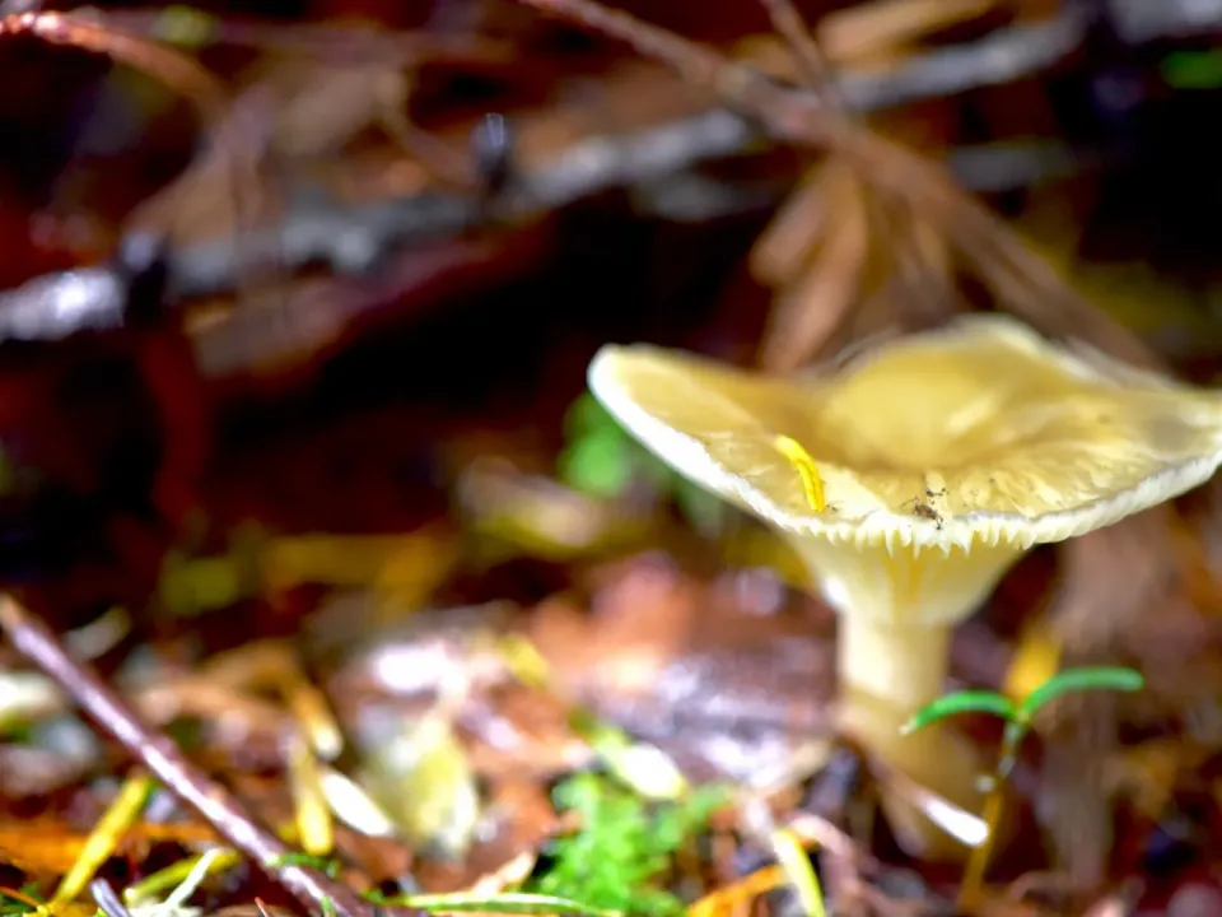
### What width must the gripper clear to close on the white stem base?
Maybe 0.011 meters.

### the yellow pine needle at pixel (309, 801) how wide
That'd be about 0.003 meters.

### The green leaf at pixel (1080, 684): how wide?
Best guess: 0.002 meters.

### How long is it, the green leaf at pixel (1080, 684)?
About 0.011 meters.

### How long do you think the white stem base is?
Maybe 0.031 meters.

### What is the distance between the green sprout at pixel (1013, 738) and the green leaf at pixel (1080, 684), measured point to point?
Around 0.008 meters.

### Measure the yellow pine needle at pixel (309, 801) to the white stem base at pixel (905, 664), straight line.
Around 0.060 meters.

